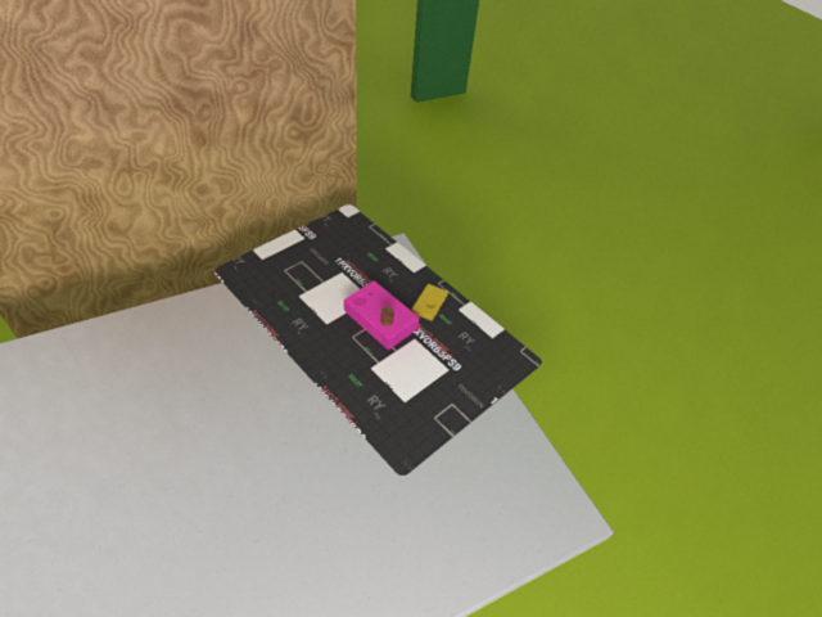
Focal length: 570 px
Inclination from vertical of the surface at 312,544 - 90 deg
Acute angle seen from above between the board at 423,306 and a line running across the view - 65 deg
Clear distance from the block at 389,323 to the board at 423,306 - 0.018m
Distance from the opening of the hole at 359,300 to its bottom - 0.005m
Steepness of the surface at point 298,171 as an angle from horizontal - 90 deg
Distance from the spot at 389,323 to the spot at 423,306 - 0.102m
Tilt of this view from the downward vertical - 42 deg
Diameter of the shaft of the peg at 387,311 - 0.024m
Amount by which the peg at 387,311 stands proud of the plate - 0.028m
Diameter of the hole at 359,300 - 0.028m
